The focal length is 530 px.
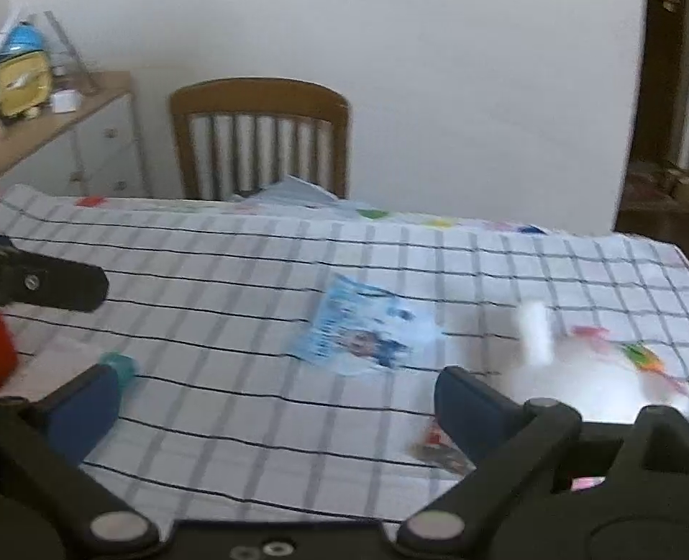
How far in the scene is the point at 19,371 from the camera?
1.281ft

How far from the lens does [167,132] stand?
1.27 meters

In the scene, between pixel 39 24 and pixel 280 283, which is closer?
pixel 280 283

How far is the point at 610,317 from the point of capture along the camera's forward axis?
0.46m

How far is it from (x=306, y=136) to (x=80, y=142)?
496 millimetres

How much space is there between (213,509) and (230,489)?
0.062 ft

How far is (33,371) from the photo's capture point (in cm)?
36.4

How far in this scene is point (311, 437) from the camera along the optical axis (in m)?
0.36

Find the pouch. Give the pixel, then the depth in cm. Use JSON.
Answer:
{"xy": [363, 330], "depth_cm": 43.9}

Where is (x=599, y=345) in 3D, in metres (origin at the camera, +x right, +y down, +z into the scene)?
(0.155, 0.040, 0.297)

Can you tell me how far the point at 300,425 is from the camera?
0.36 meters

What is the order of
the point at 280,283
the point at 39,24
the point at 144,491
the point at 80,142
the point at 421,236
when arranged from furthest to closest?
the point at 39,24 > the point at 80,142 > the point at 421,236 > the point at 280,283 > the point at 144,491

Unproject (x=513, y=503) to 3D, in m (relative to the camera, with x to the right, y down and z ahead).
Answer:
(0.025, 0.032, 0.069)

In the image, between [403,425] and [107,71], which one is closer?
[403,425]

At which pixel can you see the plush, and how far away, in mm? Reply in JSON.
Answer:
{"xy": [591, 367], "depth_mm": 291}

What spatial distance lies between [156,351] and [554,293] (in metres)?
0.37

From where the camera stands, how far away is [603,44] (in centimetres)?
108.0

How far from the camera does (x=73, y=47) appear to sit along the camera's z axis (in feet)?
3.77

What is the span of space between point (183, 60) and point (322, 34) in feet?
1.12

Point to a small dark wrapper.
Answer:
[435,448]
